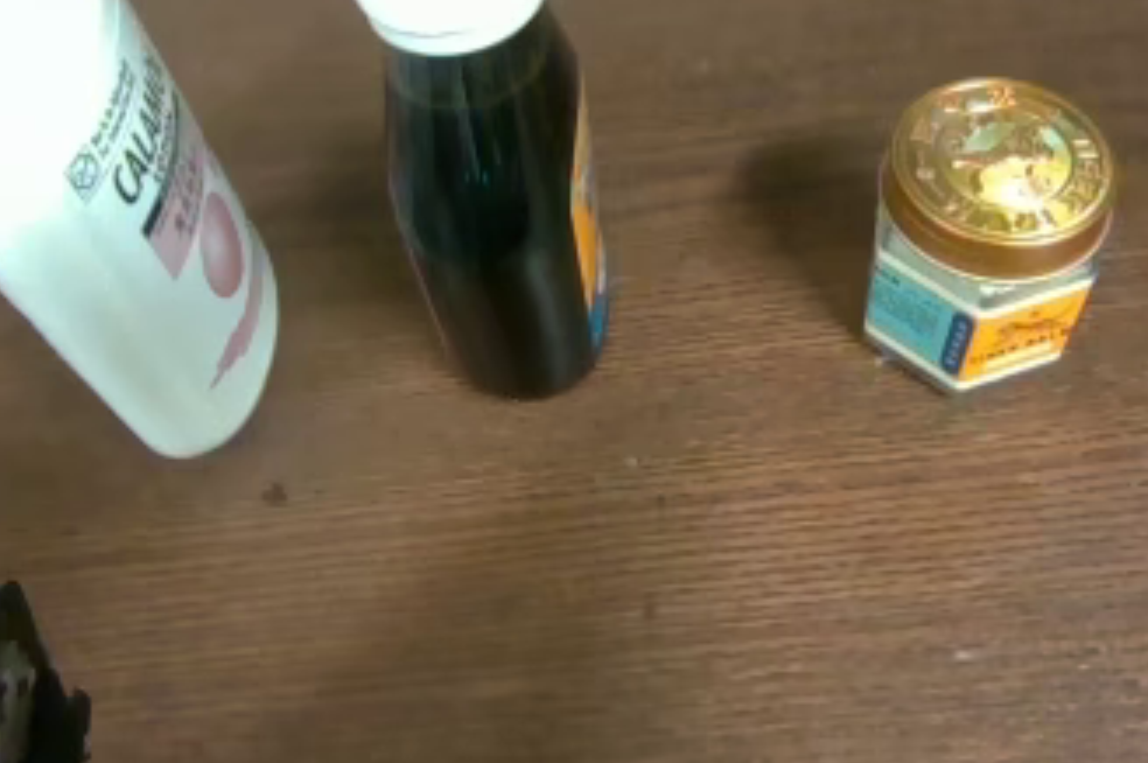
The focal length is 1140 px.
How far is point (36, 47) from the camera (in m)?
0.169
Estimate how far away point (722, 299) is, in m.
0.251
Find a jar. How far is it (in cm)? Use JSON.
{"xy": [995, 197], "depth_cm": 19.4}
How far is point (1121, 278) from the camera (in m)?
0.243
